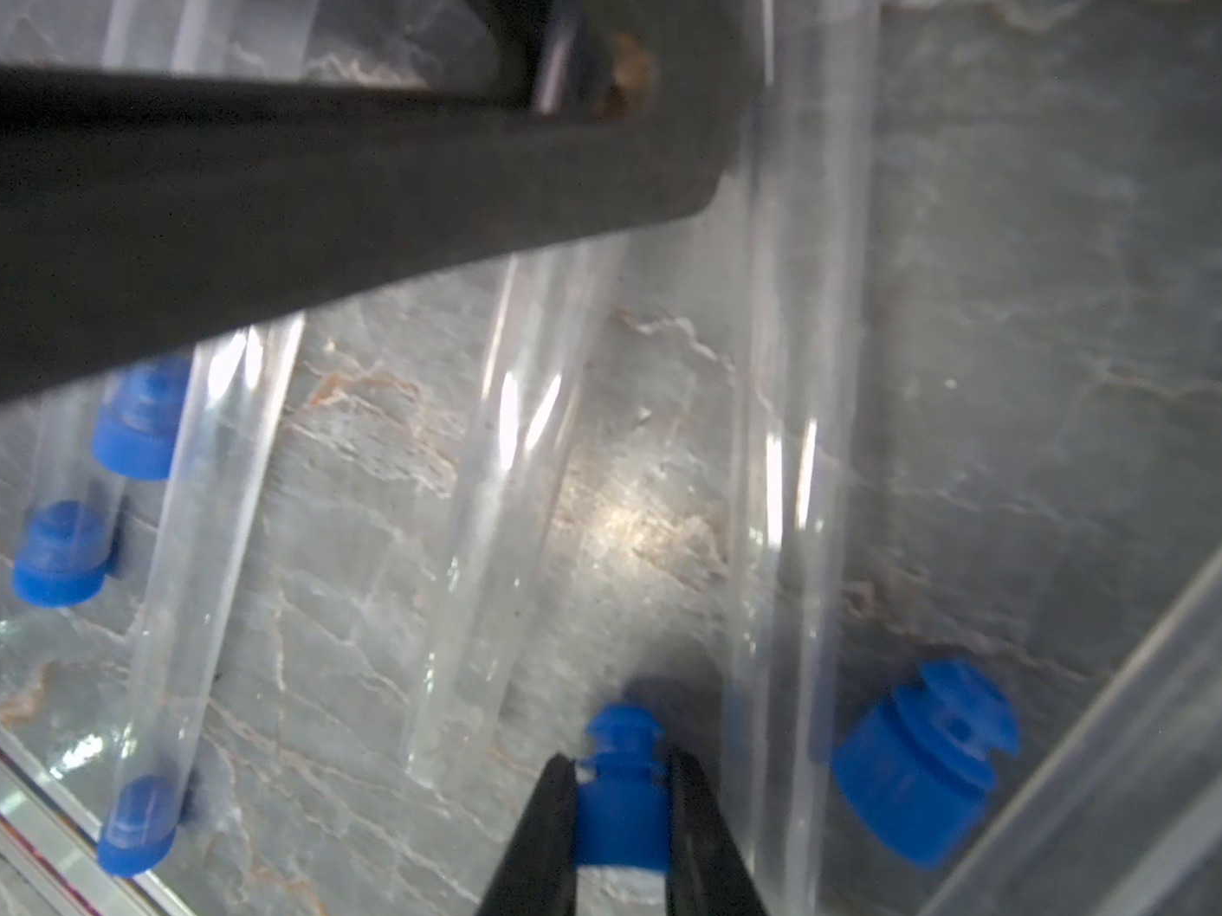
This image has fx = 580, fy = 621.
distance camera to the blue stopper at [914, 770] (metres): 0.07
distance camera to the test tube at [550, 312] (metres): 0.09
